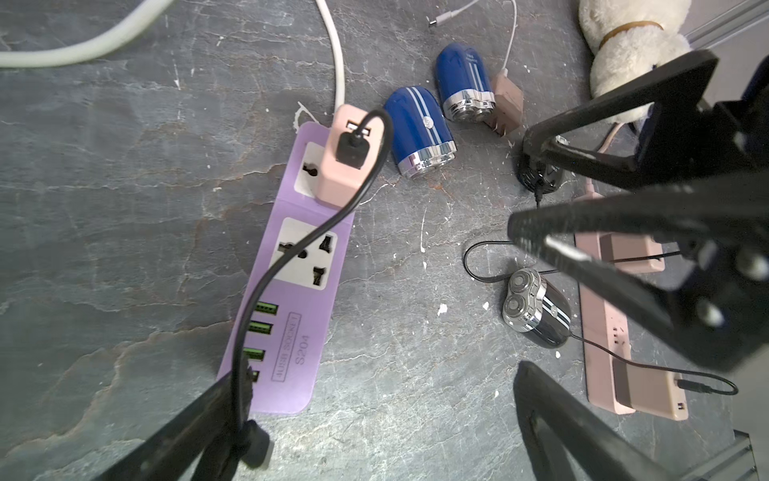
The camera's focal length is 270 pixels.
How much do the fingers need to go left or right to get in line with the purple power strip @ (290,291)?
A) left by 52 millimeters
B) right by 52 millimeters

A

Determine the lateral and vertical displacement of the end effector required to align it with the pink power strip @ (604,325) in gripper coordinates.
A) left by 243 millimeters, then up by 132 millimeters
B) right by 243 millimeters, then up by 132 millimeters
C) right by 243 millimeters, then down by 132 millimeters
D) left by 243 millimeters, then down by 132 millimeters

C

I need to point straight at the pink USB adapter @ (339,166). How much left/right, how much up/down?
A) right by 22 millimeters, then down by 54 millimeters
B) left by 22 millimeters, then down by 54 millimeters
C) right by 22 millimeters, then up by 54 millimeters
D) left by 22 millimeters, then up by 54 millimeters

D

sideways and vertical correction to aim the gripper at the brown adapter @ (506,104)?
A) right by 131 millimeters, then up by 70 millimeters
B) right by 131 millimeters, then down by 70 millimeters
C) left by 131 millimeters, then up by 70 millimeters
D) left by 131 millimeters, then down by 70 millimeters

A

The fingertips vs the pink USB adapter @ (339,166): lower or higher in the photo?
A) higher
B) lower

B

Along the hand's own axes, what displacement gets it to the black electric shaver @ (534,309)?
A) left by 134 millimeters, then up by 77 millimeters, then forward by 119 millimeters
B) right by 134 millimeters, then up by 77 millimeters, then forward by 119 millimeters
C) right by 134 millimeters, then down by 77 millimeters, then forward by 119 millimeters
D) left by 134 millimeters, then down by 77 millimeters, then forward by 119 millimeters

C

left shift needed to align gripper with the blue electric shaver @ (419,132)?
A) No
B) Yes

A

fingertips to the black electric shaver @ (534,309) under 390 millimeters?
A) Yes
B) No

A

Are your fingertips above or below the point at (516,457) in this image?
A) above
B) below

A

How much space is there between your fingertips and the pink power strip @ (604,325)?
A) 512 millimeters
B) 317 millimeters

B

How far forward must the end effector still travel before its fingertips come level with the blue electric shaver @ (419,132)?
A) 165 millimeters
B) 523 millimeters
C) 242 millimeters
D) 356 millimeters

A

